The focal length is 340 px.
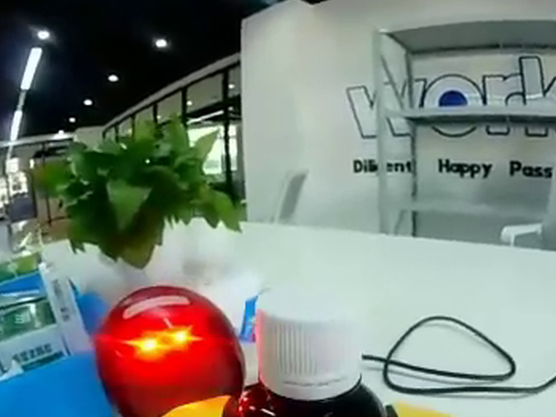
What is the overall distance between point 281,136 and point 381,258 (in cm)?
244.1

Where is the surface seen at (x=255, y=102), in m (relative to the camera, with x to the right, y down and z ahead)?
(-0.232, -1.024, 3.156)

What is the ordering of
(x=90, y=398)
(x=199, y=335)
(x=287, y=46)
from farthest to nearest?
(x=287, y=46), (x=90, y=398), (x=199, y=335)

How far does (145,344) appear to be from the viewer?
0.509 feet

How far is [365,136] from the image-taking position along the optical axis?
2652 mm

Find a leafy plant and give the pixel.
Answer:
(137, 193)

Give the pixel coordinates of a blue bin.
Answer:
(23,408)

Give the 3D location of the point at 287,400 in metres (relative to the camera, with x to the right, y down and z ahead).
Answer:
(0.001, 0.049, 0.077)

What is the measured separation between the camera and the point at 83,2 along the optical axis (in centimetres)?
245.4

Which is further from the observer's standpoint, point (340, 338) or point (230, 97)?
point (230, 97)

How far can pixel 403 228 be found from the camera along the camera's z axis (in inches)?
93.85

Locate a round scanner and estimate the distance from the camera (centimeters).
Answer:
[169, 354], 15.6 centimeters

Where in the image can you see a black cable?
(501, 357)

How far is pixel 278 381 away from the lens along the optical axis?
77 mm

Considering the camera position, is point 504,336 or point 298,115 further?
point 298,115

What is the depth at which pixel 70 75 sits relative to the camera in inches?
162.51

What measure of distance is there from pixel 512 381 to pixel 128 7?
387.9cm

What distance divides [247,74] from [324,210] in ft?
5.132

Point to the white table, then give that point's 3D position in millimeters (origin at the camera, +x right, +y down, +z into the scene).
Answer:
[547,312], at (362, 135, 334)

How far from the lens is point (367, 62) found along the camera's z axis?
254.4 cm

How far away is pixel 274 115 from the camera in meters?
3.003

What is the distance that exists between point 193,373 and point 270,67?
3.143 meters
